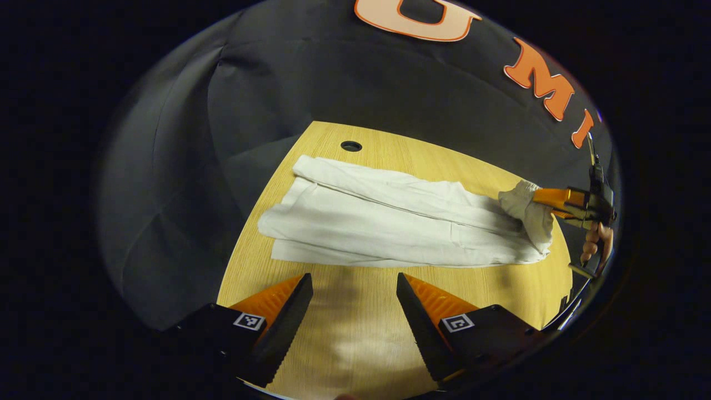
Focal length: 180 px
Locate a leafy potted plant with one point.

not visible

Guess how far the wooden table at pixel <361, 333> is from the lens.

17.4 cm

